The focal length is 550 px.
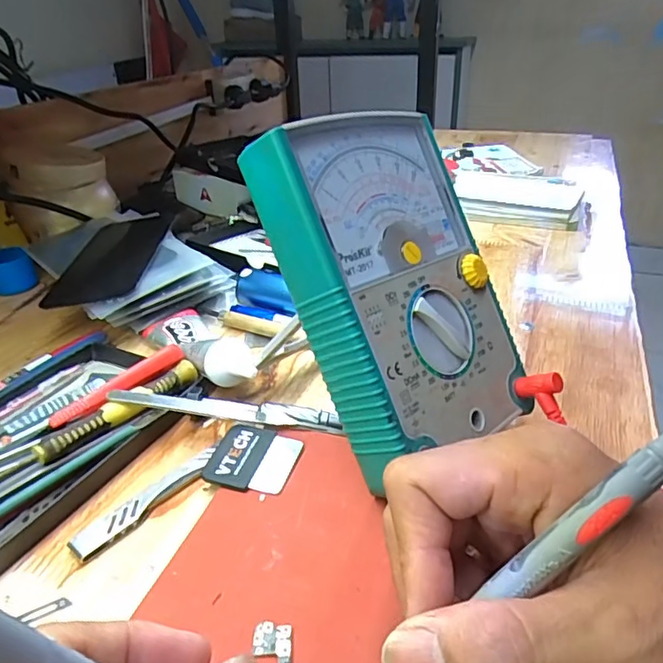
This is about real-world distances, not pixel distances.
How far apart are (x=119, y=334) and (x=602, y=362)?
33.3 centimetres

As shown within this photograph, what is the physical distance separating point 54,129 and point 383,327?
52.4 centimetres

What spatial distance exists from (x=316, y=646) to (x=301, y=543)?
0.045 metres

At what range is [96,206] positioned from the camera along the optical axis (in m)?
0.545

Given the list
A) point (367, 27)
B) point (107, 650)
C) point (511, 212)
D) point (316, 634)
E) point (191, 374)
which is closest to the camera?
point (107, 650)

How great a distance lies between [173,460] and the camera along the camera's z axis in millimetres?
292

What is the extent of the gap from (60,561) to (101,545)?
0.018 metres

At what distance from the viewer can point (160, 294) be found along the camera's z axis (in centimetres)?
39.4

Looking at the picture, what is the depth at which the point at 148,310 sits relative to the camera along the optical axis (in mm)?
394

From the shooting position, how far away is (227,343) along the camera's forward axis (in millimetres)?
332

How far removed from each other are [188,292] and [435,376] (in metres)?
0.224

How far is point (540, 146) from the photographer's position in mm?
896

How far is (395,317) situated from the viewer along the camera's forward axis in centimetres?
24.1

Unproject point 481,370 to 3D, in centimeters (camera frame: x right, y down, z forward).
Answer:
(7.3, 1.9, 26.9)

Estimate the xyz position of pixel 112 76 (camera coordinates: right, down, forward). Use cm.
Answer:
(-83.4, -97.1, 211.4)

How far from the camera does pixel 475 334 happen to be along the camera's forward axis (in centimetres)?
27.4

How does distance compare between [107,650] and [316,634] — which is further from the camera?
[316,634]

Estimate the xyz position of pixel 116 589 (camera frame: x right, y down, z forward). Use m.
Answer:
(-0.089, 0.106, 0.228)

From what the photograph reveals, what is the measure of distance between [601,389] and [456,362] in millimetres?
129

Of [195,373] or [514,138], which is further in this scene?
[514,138]

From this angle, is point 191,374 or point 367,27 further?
point 367,27

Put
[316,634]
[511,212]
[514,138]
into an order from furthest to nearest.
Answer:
[514,138], [511,212], [316,634]

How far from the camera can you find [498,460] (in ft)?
0.519
